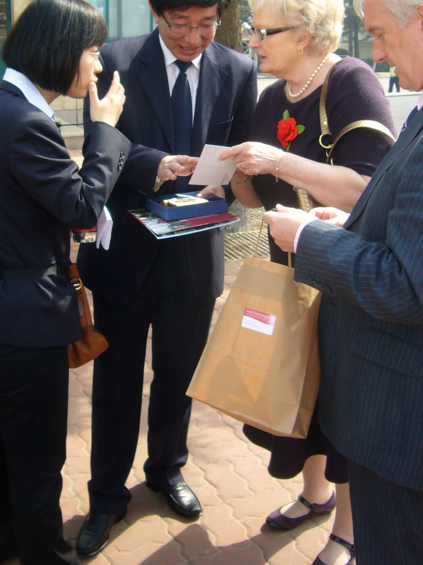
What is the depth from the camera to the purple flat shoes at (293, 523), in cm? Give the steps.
Opposite edges: (266, 524), (335, 495)
True size across the view ≈ 24.0 cm
Apparent size = √((335 - 266)² + (524 - 495)²) = 75 px
Focal length ≈ 760 px
Distance = focal length × true size / apparent size = 760 × 24.0 / 75 = 243.2 cm
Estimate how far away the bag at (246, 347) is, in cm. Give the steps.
Opposite edges: (291, 266), (229, 416)
True size across the view ≈ 32.5 cm
Apparent size = √((291 - 229)² + (416 - 266)²) = 162 px
Distance = focal length × true size / apparent size = 760 × 32.5 / 162 = 152.5 cm
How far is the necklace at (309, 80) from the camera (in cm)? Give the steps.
Opposite edges: (329, 53), (289, 101)
True size across the view ≈ 16.0 cm
Apparent size = √((329 - 289)² + (101 - 53)²) = 62 px
Distance = focal length × true size / apparent size = 760 × 16.0 / 62 = 196.1 cm
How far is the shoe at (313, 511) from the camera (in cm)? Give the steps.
Opposite edges: (266, 524), (335, 494)
True size across the view ≈ 24.0 cm
Apparent size = √((335 - 266)² + (524 - 494)²) = 75 px
Distance = focal length × true size / apparent size = 760 × 24.0 / 75 = 243.2 cm
